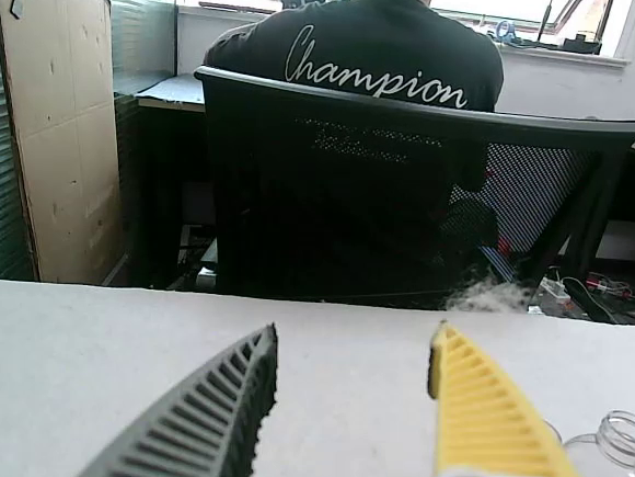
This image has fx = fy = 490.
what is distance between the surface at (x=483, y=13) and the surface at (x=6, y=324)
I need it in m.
Best guess: 2.152 metres.
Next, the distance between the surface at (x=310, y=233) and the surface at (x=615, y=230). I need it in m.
Close to 2.094 metres.
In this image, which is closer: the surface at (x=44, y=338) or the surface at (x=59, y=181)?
The nearer one is the surface at (x=44, y=338).
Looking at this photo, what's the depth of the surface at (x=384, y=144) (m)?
Depth: 0.502 metres.
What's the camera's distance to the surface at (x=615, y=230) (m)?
2.215 metres.
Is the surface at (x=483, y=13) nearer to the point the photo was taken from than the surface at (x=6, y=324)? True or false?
False.
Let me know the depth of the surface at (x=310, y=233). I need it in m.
Somewhere near 0.606 metres.
